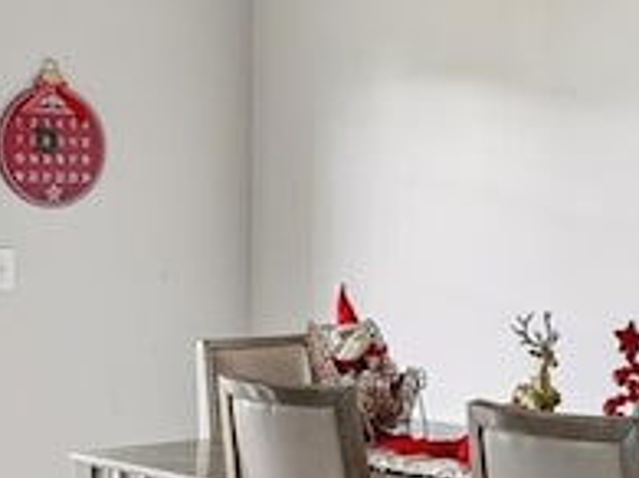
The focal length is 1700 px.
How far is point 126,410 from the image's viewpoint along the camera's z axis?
5.45 meters

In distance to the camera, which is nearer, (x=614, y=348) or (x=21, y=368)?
(x=614, y=348)

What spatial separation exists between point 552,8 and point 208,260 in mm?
1567

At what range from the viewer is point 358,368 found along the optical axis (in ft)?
12.0

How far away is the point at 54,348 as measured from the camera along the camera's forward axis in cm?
528

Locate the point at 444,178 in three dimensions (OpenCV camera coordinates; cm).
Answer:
(37, -18, 500)

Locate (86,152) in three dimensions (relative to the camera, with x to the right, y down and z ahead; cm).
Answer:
(-71, -27, 531)

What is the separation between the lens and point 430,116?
16.5 ft

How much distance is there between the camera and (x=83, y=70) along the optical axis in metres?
5.31

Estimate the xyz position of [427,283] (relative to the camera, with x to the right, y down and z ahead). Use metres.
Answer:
(0.32, 0.13, 5.06)

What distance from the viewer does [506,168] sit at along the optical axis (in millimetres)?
4788

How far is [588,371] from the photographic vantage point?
4.52 meters

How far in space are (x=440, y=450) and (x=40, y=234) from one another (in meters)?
2.12

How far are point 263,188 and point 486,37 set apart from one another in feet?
3.72

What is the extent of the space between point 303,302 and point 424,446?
2.02m

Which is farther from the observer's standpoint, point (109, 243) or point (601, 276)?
point (109, 243)

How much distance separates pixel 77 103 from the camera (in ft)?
17.3

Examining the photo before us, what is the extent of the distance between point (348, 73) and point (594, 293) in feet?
4.04

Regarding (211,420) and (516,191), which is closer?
(211,420)

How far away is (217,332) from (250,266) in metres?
0.25

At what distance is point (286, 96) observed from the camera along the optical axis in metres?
5.57
